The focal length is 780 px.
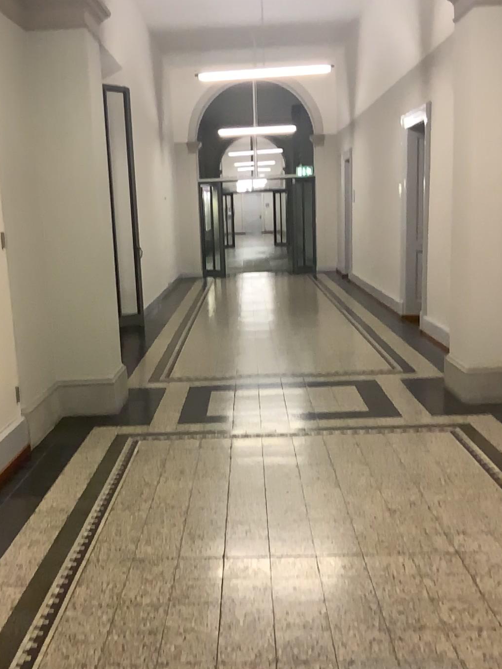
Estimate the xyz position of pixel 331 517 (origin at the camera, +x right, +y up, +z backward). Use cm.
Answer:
(40, -91, -388)

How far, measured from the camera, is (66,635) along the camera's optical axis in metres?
2.82

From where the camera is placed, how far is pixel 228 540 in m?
3.64

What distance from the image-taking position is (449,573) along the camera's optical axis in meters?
3.27

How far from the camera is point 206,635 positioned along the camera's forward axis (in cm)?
281

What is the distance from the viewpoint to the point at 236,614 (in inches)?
117

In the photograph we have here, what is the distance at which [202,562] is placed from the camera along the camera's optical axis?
3.41m

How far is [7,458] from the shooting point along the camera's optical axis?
4.79 meters

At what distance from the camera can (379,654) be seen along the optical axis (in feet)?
8.81

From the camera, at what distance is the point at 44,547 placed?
3583 mm
